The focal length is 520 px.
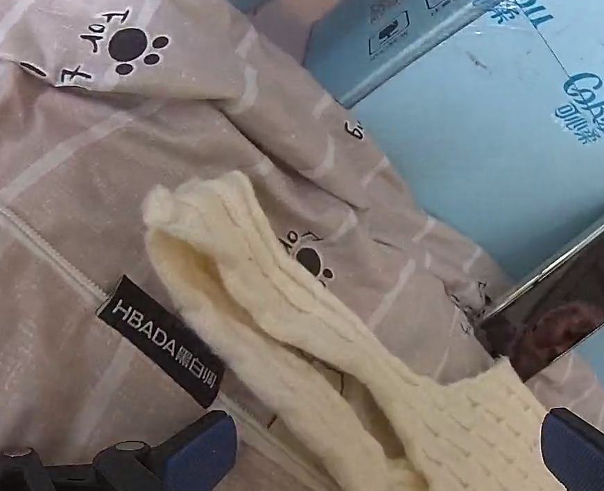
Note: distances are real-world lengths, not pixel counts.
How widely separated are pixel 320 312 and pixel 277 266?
0.91 inches

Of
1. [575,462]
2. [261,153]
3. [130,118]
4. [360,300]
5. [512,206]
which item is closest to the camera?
[575,462]

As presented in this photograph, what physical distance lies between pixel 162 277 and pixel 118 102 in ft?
0.222

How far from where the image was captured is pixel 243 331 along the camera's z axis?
0.522 ft

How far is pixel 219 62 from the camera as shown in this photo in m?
0.178

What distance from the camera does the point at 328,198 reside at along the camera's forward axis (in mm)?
219

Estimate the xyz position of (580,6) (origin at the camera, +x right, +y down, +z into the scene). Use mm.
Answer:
(120, -113, 193)

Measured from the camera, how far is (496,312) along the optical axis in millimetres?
291

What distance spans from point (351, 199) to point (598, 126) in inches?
5.51

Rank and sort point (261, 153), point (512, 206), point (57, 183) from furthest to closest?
point (512, 206)
point (261, 153)
point (57, 183)

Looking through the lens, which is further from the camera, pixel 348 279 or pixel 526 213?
pixel 526 213

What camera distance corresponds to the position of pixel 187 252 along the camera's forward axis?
0.153m

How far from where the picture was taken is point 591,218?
0.280 m

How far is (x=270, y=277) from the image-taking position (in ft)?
0.566

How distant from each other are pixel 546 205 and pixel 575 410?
0.659ft

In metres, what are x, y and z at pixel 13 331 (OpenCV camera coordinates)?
(-0.073, 0.019, 0.114)

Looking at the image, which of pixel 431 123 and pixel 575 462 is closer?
pixel 575 462

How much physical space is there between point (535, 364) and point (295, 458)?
0.734ft

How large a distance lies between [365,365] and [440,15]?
0.160m

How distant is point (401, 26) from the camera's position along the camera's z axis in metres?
0.244

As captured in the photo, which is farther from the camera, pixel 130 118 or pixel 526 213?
pixel 526 213

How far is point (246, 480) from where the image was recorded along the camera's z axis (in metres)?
0.143

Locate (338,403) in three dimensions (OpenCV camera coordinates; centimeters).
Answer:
(1.2, 5.4, 17.2)
